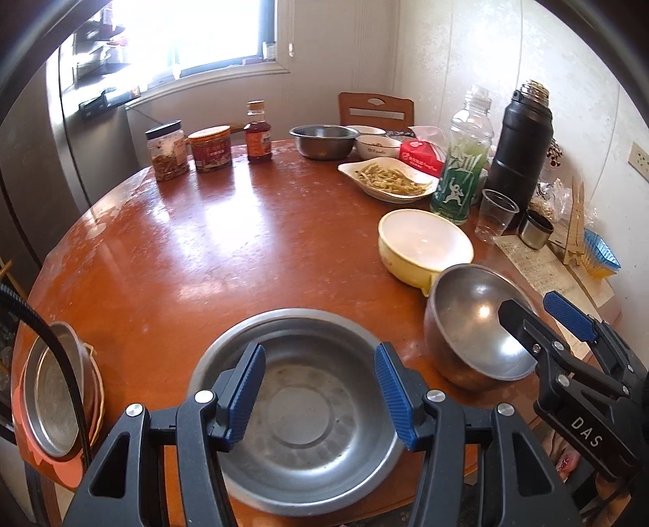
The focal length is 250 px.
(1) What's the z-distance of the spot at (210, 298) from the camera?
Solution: Approximately 0.248 m.
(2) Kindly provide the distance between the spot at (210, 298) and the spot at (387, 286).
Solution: Approximately 0.193 m.
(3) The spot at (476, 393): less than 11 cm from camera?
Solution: No.
